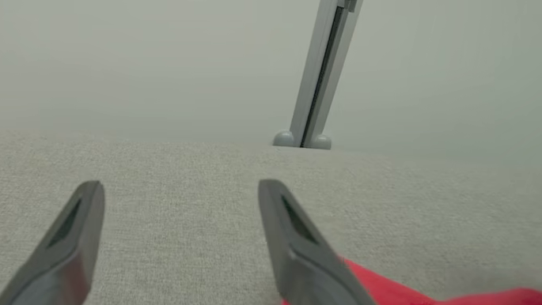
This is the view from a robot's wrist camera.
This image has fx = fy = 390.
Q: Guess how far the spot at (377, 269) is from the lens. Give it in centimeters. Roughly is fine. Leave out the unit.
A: 28
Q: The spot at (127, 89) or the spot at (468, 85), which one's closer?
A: spot at (127, 89)
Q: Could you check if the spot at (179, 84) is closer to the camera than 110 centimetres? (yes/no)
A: Yes.
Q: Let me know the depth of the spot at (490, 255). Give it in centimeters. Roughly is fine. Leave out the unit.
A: 32
